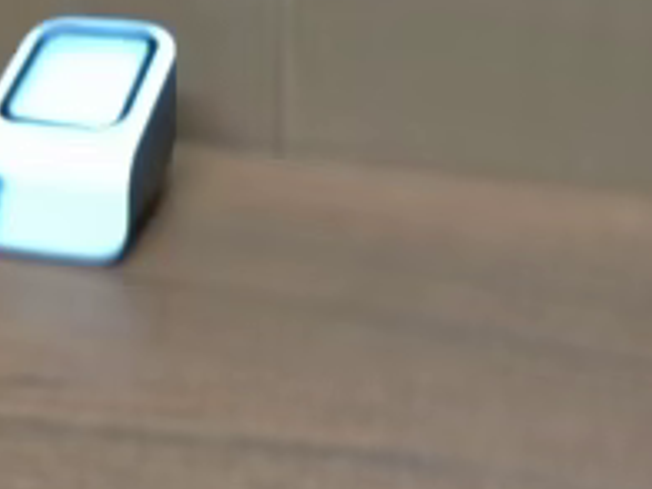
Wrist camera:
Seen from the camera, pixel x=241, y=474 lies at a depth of 41.7 cm.
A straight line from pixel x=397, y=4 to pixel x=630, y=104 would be 14.2 cm long.
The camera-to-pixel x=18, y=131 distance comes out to 53.6 cm.
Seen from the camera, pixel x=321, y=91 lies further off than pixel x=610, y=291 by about 11.5 cm.
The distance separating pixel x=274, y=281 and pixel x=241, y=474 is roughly 14.4 cm.
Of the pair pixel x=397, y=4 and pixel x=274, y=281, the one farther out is pixel x=397, y=4.
